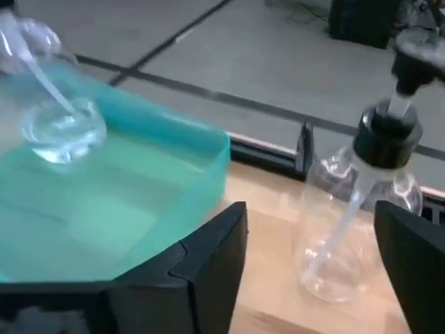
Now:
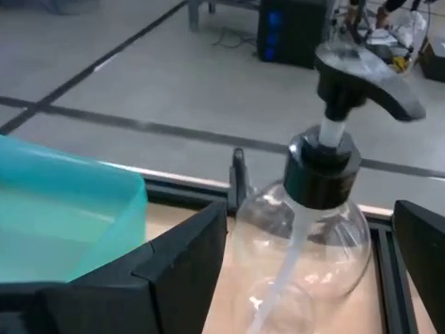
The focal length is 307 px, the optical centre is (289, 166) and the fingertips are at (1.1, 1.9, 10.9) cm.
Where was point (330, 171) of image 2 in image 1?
[393, 139]
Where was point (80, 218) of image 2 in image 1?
[175, 166]
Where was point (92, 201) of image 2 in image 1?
[185, 153]
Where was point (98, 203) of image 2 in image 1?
[190, 154]
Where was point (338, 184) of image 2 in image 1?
[399, 150]
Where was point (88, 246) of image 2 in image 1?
[181, 189]
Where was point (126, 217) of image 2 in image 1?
[211, 170]
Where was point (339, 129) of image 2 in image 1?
[406, 104]
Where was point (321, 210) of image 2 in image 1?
[382, 170]
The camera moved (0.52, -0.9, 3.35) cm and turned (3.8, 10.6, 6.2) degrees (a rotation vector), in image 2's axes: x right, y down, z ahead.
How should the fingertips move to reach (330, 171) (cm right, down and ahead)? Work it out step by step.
In image 1: (393, 139)
Lens distortion: small
Without the rotation = (393, 139) rotated by (-3.8, -10.6, -6.2) degrees = (330, 153)
Parallax in y = 153 - 171 = -18 px
Pixels from centre = 153 - 166 = -13 px
Depth = (focal length * move down - pixels from centre * move ahead) / parallax = (307 * (-0.9) - (-13) * 3.35) / (-18) = (-276.3 - (-43.55)) / (-18) = -232.75 / (-18) = 12.9 cm
Right of the camera = (x - centre x) * depth / focal length = (330 - 289) * 12.9 / 307 = 1.7 cm
Down from the camera = (y - centre y) * depth / focal length = (171 - 166) * 12.9 / 307 = 0.2 cm
Offset = (right, down, depth) - fingertips = (1.7, 0.2, 12.9) - (1.1, 1.9, 10.9) = (0.6, -1.7, 2.0) cm
Between the fingers? no
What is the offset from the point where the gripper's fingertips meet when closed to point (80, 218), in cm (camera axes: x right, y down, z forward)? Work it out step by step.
In image 1: (175, 166)
Lens distortion: small, but the parallax is too slight for a reliable depth
Depth by eye: about 27.0 cm
Right of the camera: about -18.6 cm
Down from the camera: about 4.6 cm
Offset = (right, down, depth) - fingertips = (-18.6, 4.6, 27.0) - (1.1, 1.9, 10.9) = (-19.7, 2.7, 16.1) cm
Between the fingers? no
